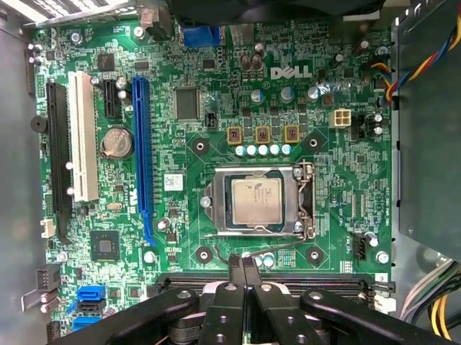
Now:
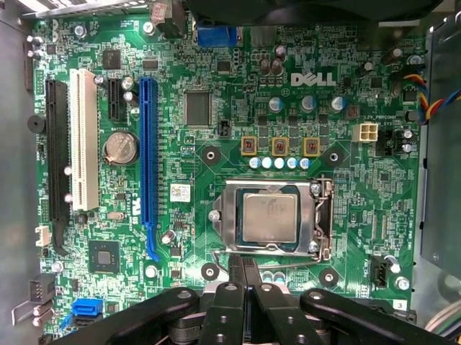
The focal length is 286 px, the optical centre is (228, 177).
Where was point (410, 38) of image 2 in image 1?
[376, 31]
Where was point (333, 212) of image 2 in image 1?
[315, 194]
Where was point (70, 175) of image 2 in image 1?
[71, 170]
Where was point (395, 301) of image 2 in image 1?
[376, 275]
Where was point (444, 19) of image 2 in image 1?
[406, 13]
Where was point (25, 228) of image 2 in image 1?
[31, 221]
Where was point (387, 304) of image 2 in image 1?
[370, 277]
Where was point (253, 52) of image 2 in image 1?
[235, 50]
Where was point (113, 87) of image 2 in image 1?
[108, 87]
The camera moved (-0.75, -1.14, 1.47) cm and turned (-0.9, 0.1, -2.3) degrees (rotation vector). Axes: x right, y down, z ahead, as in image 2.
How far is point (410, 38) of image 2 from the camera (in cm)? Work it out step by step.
Match in image 1: (376, 31)
Lens distortion: small
With the camera's turn undone = (376, 31) rotated by (0.9, -0.1, 2.3) degrees = (382, 32)
Disparity in x = 382 - 410 = -28 px
Pixels from centre = 382 - 228 = 154 px
Depth = (focal length * move right - pixels from centre * move ahead) / disparity = (286 * (-0.75) - 154 * 1.47) / (-28) = (-214.5 - 226.38) / (-28) = -440.88 / (-28) = 15.7 cm
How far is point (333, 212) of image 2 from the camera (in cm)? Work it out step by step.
Match in image 1: (315, 194)
Lens distortion: small
With the camera's turn undone = (315, 194) rotated by (0.9, -0.1, 2.3) degrees = (314, 193)
Disparity in x = 314 - 333 = -19 px
Pixels from centre = 314 - 228 = 86 px
Depth = (focal length * move right - pixels from centre * move ahead) / disparity = (286 * (-0.75) - 86 * 1.47) / (-19) = (-214.5 - 126.42) / (-19) = -340.92 / (-19) = 17.9 cm
